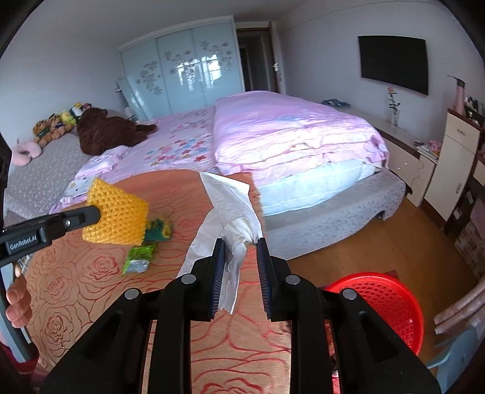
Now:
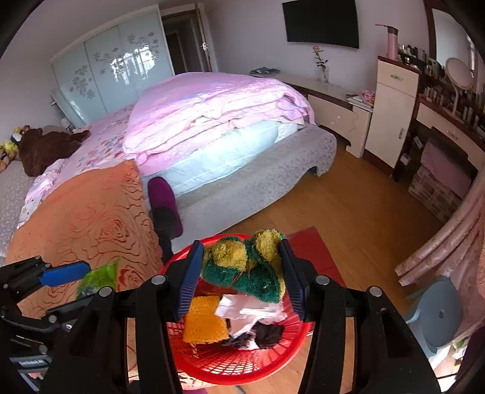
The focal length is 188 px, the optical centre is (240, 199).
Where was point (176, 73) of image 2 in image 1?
[247, 89]
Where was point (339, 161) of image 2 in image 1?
[400, 208]
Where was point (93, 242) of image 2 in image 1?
hidden
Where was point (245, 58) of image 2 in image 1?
[316, 86]
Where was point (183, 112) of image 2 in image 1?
[286, 134]
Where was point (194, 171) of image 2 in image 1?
[284, 195]
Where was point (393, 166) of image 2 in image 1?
[446, 219]
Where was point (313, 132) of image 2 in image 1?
[388, 177]
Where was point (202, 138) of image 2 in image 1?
[298, 165]
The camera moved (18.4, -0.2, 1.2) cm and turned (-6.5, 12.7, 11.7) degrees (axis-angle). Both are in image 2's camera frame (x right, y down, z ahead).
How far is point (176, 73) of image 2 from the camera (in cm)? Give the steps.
In image 1: (247, 89)
Lens distortion: too large to triangulate
Depth ~ 312.1 cm
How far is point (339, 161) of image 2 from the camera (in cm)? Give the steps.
In image 1: (400, 208)
Lens distortion: too large to triangulate
Depth ~ 118.4 cm
